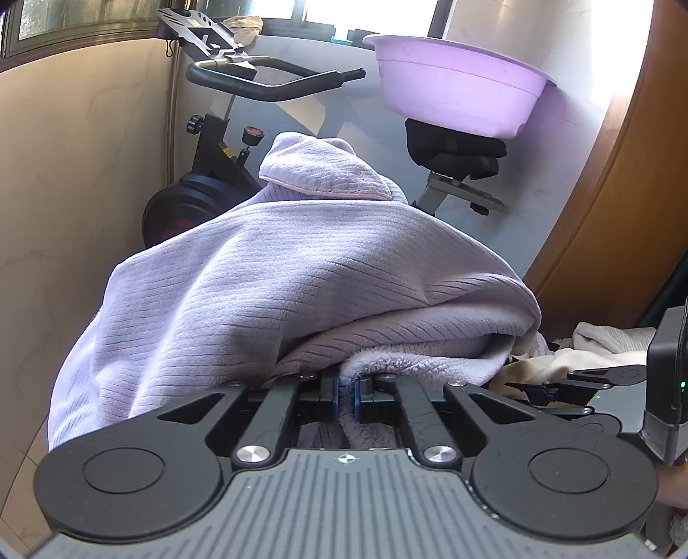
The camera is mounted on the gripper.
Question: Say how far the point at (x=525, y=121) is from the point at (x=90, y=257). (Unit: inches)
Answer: About 49.4 in, straight-line.

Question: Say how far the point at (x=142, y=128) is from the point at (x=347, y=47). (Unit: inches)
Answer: About 28.7 in, straight-line.

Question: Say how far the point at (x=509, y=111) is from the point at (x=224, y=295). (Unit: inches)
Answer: About 25.0 in, straight-line.

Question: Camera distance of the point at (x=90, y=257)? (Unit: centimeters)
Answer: Its depth is about 78.2 cm.

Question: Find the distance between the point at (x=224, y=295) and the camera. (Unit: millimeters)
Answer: Looks like 114 mm.

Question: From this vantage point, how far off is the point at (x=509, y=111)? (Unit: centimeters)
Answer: It's about 50.6 cm away.

